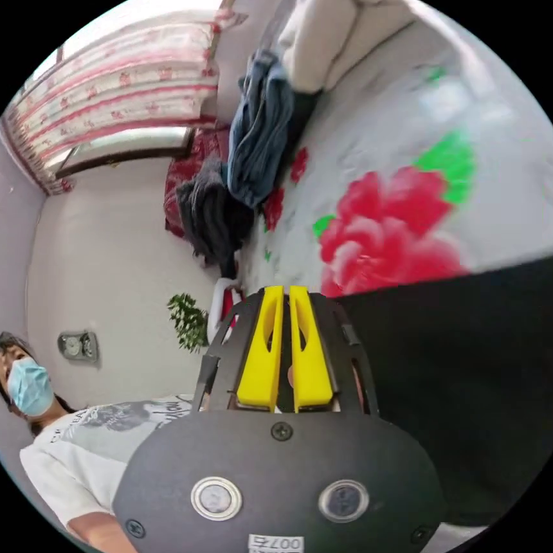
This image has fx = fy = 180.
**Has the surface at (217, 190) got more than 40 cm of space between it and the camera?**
yes

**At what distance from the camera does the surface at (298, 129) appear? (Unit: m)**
0.333

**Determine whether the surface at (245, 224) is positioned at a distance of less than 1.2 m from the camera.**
yes

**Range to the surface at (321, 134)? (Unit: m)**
0.276

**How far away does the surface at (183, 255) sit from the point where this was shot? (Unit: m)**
1.670

